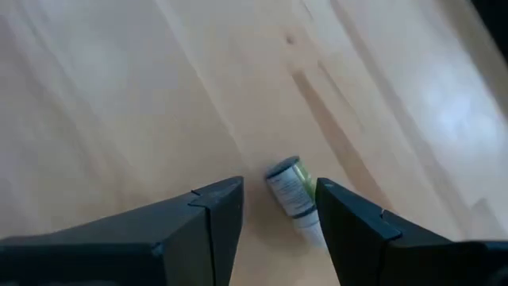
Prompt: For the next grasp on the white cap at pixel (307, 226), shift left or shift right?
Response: right

